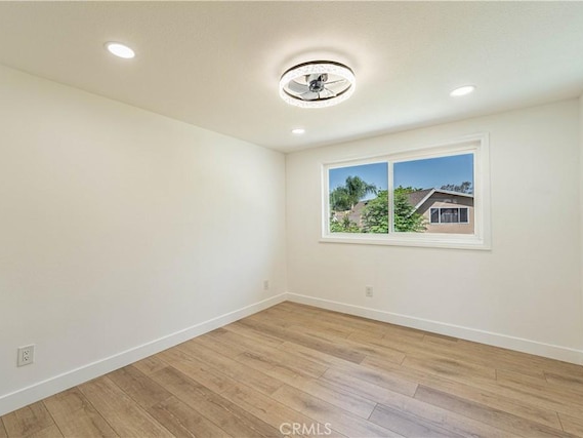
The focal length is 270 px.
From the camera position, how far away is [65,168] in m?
1.98

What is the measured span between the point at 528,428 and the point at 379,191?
247cm

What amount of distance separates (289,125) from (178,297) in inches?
84.9

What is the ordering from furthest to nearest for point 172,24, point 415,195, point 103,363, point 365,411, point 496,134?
1. point 415,195
2. point 496,134
3. point 103,363
4. point 365,411
5. point 172,24

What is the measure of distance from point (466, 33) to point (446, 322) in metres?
2.64

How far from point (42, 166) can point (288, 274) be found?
3.14 meters

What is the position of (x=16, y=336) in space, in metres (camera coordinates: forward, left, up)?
(1.76, 1.85, -0.79)

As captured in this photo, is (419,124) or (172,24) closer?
(172,24)

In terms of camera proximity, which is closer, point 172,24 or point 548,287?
point 172,24

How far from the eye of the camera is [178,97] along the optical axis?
7.27ft

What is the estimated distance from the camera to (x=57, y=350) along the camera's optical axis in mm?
1931

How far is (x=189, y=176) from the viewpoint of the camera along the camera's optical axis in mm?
2828

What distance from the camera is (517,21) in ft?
4.61

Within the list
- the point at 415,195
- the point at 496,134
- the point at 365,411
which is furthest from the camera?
the point at 415,195

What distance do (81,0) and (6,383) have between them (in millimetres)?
2325

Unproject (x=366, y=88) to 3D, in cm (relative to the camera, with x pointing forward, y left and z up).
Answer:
(212, -58, 102)

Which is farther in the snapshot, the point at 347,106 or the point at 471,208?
the point at 471,208

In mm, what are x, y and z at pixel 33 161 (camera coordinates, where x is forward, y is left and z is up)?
(1837, 1814, 403)

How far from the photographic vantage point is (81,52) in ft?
5.22

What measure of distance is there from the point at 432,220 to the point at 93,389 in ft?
11.6

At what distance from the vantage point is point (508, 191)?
8.55 ft

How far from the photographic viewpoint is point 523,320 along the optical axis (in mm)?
2551

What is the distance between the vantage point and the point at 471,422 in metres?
1.70
